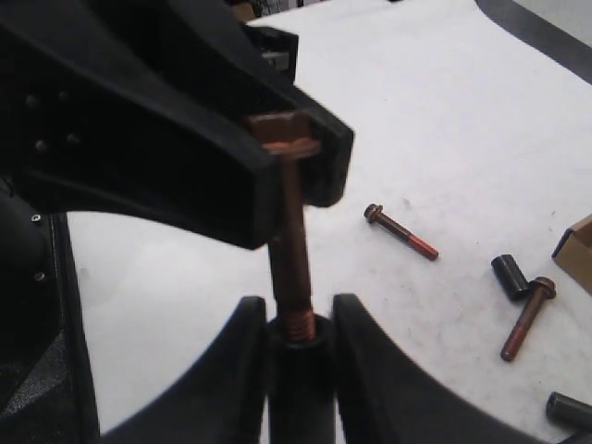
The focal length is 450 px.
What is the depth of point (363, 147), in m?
0.496
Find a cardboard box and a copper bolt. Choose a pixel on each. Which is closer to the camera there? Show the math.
Cardboard box: pixel (572, 254), depth ≈ 36.4 cm
Copper bolt: pixel (282, 133), depth ≈ 9.9 cm
Depths: 9.9 < 36.4
Closer to the camera: copper bolt
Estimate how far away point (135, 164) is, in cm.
10.7
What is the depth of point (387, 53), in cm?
61.4
